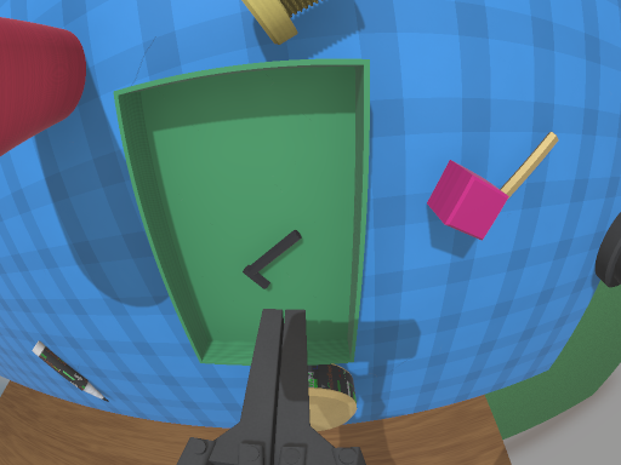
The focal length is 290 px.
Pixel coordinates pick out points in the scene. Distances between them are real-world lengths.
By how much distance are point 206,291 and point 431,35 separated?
0.650 feet

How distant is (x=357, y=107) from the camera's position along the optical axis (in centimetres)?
12.5

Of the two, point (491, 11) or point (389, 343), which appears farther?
point (389, 343)

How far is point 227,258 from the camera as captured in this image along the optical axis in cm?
17.0

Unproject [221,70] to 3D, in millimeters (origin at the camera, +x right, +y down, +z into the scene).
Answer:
(-35, -64, 101)

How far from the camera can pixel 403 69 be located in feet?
0.401

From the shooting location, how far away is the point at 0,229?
158 mm

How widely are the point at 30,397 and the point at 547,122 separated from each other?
1.253 metres

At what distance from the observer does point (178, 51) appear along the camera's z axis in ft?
0.375

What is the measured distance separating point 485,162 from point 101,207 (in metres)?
0.235

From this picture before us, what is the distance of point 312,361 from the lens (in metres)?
0.191

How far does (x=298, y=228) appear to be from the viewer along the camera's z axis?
161 mm

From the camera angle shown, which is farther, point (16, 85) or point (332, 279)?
point (332, 279)

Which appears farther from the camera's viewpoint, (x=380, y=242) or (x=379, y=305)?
(x=379, y=305)

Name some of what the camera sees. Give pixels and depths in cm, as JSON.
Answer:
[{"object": "tray", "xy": [251, 193], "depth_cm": 15.0}, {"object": "hex key", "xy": [269, 258], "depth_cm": 16.4}, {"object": "can", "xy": [330, 396], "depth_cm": 19.7}, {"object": "cube", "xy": [466, 201], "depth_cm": 12.7}, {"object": "marker", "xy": [66, 369], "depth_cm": 24.2}]

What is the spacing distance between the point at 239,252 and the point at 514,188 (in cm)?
17.0

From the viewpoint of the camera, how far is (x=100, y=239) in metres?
0.165

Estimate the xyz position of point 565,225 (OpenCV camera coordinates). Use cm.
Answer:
(19.8, -0.5, 16.8)
